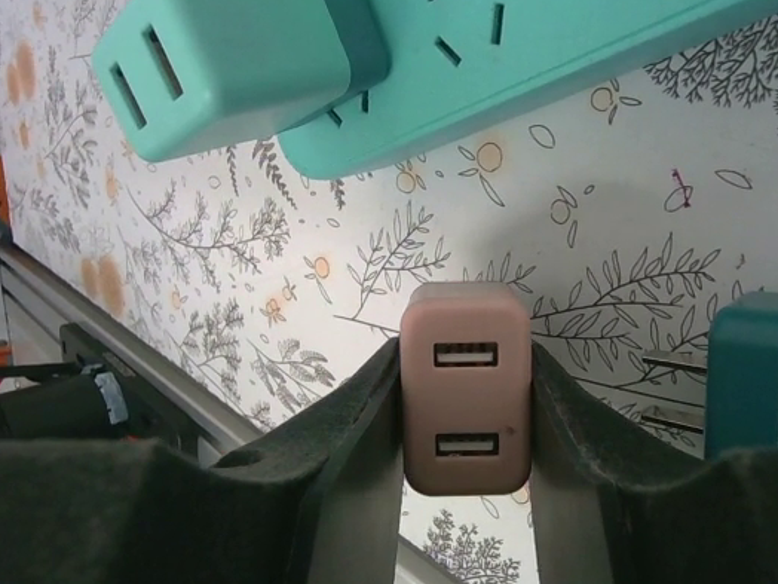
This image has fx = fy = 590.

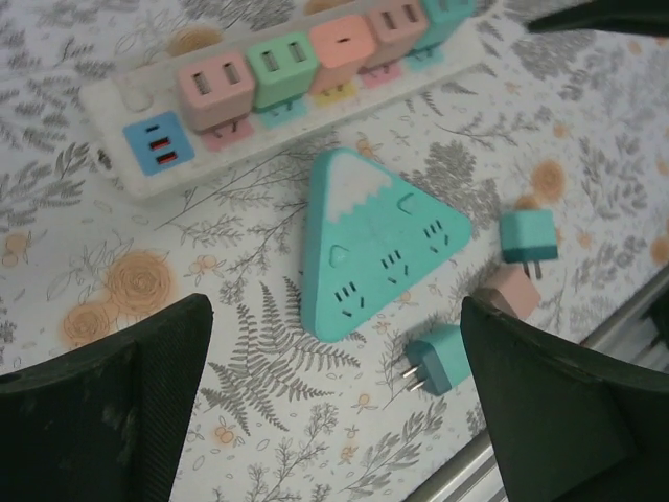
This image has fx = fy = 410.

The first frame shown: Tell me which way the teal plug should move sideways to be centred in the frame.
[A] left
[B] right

B

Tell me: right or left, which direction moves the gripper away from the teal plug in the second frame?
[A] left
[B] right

A

